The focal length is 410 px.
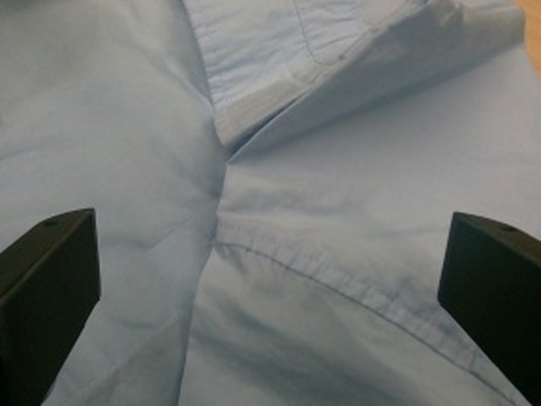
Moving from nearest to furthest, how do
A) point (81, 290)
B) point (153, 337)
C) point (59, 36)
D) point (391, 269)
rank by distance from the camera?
1. point (81, 290)
2. point (153, 337)
3. point (391, 269)
4. point (59, 36)

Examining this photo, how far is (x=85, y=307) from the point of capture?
0.084 m

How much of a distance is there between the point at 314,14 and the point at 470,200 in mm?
118

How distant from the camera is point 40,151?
0.497 ft

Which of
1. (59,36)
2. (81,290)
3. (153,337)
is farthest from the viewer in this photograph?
(59,36)

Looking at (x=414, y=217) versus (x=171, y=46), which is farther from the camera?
(x=171, y=46)

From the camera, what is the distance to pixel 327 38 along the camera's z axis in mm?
202

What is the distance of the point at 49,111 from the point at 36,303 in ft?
0.405

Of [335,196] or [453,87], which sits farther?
[453,87]

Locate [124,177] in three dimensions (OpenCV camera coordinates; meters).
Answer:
(-0.056, -0.010, 0.151)

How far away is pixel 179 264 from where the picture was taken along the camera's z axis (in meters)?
0.138

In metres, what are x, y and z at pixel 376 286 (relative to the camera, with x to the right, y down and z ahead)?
(0.036, 0.029, 0.144)

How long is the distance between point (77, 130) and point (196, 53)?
0.066m

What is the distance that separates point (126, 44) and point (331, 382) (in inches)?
6.50

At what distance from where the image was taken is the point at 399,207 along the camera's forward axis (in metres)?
0.161

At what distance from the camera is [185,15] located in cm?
19.8

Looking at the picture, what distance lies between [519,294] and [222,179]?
104 mm

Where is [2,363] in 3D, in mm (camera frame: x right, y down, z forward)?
(-39, 23, 56)

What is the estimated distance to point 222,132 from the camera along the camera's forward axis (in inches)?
6.51

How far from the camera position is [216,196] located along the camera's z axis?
0.153 metres

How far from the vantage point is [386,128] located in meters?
0.179

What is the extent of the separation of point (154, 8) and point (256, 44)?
56mm

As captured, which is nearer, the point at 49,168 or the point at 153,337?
the point at 153,337
